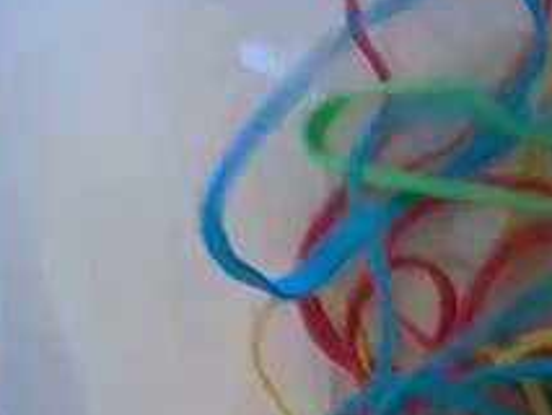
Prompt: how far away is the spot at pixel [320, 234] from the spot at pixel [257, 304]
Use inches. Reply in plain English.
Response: About 0.9 inches.

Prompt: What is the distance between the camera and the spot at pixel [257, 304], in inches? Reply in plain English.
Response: I'd estimate 7.1 inches.

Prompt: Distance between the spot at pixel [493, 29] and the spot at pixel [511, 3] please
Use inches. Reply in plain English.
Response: About 0.2 inches.

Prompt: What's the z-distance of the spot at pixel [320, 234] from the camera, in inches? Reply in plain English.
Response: 6.7 inches, roughly.

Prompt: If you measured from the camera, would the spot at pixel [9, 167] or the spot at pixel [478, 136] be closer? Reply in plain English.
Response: The spot at pixel [478, 136] is closer to the camera.

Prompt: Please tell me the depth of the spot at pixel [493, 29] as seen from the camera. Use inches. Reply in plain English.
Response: 6.2 inches from the camera.

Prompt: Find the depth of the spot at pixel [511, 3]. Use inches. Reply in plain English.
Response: About 6.1 inches from the camera.

